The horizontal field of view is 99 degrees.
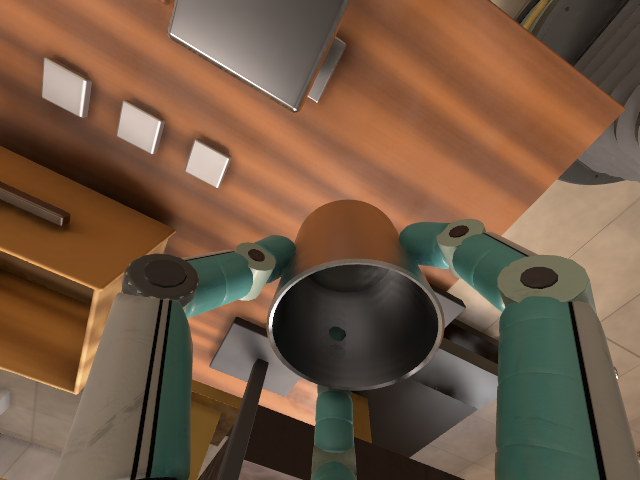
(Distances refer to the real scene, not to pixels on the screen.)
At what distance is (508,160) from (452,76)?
8.5 centimetres

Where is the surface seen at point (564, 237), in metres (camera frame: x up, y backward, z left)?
(0.010, -1.103, -0.987)

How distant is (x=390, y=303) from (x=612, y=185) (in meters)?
1.361

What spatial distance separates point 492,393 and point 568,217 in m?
0.770

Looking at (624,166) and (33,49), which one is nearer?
(33,49)

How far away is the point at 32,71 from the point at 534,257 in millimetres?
351

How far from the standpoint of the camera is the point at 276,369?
0.345m

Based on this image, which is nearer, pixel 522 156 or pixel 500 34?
pixel 500 34

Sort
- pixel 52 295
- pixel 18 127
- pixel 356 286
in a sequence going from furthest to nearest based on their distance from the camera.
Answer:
pixel 52 295 → pixel 18 127 → pixel 356 286

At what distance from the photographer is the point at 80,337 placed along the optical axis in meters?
0.280

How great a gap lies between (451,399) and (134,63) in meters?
1.850

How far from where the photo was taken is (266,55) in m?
0.089

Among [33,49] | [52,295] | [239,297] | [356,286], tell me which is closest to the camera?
[239,297]

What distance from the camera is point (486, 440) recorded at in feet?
5.741

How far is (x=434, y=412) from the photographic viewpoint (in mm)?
1557

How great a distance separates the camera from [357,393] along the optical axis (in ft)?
4.984

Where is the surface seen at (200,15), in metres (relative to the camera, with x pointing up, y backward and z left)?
(0.070, -0.085, 0.037)

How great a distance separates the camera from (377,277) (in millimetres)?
169

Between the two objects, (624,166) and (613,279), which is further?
(613,279)

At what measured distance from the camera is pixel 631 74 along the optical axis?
490 millimetres

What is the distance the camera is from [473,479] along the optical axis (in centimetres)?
197.1

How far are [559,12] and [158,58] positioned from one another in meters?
0.845

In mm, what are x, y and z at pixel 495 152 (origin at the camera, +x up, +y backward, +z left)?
(73, -227, -146)
